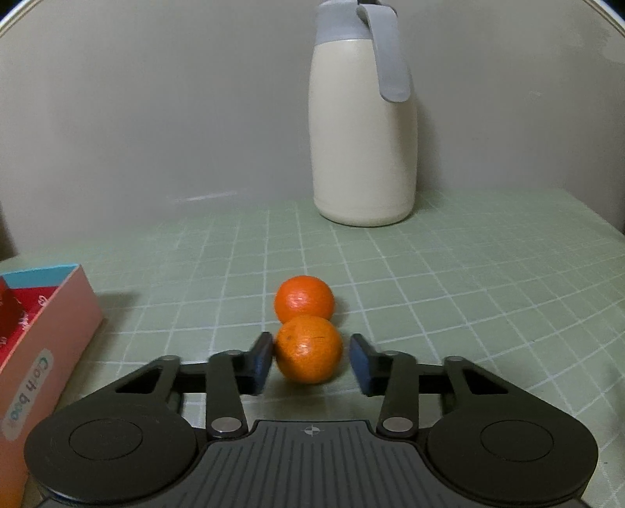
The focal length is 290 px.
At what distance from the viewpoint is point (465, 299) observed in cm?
22.1

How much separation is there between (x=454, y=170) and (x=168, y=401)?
20.18 inches

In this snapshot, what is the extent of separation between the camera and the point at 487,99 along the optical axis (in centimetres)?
37.3

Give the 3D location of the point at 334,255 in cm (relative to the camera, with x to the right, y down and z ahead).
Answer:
(2.2, -1.5, 29.4)

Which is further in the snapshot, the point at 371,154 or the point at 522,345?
the point at 371,154

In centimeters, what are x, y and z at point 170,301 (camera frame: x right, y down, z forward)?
(-13.1, 2.9, 24.8)

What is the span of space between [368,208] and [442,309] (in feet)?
0.500

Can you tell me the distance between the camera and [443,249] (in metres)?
0.288

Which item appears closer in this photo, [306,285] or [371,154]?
[306,285]

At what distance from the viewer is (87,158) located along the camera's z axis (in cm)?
37.4

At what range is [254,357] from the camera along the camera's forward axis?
0.109m

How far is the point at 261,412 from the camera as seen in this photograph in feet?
0.506

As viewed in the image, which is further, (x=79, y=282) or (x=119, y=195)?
(x=119, y=195)

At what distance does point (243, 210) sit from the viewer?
419 mm

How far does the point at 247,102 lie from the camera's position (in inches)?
14.56

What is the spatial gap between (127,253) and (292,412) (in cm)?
31.8

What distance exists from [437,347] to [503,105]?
47.2 centimetres
